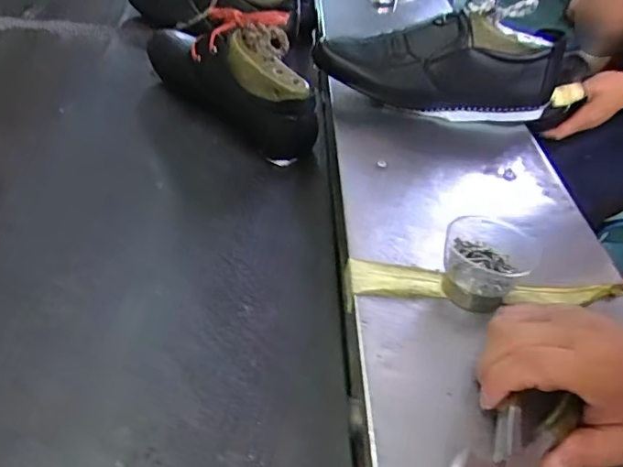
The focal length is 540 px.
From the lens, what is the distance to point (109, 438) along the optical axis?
1.108ft

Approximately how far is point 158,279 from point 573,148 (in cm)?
69.1

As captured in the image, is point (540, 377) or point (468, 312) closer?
point (540, 377)

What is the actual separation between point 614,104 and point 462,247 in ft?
1.880

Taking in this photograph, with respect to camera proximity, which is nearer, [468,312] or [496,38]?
[468,312]

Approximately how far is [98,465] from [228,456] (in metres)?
0.081

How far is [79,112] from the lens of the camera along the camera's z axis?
0.610 m

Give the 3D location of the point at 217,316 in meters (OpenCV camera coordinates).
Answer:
(-0.074, 0.066, 0.420)

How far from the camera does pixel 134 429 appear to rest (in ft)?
1.128

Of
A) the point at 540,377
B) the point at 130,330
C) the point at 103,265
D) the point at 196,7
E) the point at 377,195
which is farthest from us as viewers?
the point at 196,7

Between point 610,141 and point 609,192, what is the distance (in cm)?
7.8

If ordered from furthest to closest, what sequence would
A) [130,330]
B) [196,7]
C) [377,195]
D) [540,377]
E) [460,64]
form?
[196,7]
[460,64]
[377,195]
[130,330]
[540,377]

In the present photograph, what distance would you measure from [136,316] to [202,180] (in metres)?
0.178

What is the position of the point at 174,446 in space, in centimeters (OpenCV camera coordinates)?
(-8.9, 13.8, 34.2)

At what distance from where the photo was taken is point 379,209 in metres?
0.491

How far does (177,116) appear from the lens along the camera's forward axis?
0.606m

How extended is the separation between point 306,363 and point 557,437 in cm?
16.7

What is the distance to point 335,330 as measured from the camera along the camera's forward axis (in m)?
0.420

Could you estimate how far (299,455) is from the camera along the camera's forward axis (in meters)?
0.347

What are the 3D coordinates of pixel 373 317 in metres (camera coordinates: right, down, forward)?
(0.044, 0.060, 0.389)

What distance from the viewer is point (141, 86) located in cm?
66.7

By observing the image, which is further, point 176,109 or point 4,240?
point 176,109

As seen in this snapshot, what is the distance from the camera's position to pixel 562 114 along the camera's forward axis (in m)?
0.840
